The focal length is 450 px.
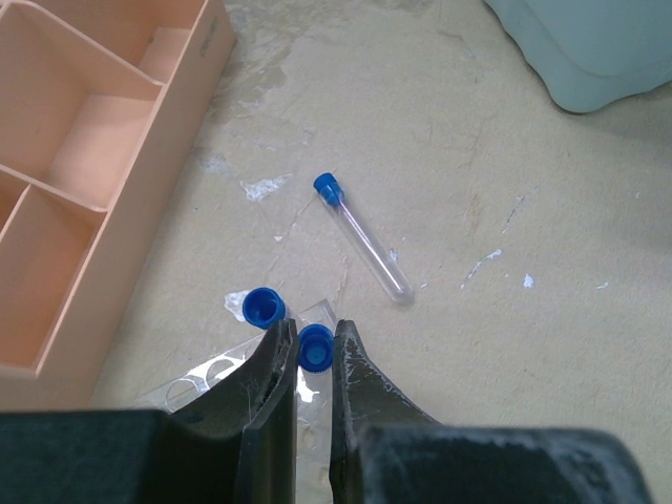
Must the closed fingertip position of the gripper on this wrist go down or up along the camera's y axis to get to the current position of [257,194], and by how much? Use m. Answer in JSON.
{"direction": "up", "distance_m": 0.060}

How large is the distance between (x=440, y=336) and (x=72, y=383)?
180 millimetres

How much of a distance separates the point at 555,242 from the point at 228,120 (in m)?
0.21

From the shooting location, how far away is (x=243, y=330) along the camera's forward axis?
0.24 metres

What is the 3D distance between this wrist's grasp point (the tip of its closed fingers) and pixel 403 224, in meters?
0.12

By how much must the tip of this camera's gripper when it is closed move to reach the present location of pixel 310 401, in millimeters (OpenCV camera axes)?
(-1, 13, -30)

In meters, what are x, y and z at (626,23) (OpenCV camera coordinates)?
(0.127, -0.100, 0.194)

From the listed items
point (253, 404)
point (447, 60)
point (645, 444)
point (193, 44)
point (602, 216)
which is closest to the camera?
point (253, 404)

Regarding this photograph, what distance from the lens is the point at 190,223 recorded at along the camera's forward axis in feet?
0.87

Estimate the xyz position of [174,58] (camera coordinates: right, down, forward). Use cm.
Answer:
(-11.1, -13.3, 31.1)

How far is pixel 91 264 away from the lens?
21.4 centimetres

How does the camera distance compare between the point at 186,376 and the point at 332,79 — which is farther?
the point at 332,79

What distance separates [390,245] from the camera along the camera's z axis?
247 mm

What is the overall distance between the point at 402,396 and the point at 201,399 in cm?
3.8

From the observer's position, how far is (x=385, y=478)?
30mm

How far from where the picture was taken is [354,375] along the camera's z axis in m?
0.10

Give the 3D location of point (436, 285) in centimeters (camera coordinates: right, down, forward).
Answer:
(5.3, 1.7, 23.6)

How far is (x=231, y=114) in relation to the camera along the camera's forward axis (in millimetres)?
291

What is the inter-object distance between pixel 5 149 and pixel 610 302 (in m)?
0.31

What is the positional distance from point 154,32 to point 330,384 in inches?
12.62

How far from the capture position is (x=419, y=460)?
0.102 feet

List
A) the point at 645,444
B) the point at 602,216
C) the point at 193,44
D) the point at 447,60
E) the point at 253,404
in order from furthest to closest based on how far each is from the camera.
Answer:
the point at 447,60
the point at 193,44
the point at 602,216
the point at 645,444
the point at 253,404

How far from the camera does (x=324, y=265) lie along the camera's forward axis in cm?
24.6

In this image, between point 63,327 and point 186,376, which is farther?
point 186,376

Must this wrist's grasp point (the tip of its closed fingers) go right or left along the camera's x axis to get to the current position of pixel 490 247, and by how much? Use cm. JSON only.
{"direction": "right", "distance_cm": 8.9}

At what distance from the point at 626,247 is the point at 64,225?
290mm

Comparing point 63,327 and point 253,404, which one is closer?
point 253,404
